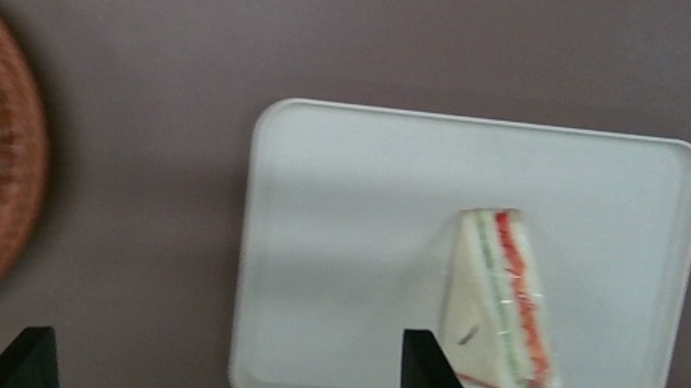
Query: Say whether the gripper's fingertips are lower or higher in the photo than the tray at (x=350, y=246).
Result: Lower
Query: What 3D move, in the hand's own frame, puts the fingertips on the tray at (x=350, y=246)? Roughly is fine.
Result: Right 7 cm; down 8 cm; forward 31 cm
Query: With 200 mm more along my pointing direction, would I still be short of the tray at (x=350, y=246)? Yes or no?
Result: Yes
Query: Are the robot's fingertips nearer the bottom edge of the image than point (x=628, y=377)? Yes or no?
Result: No
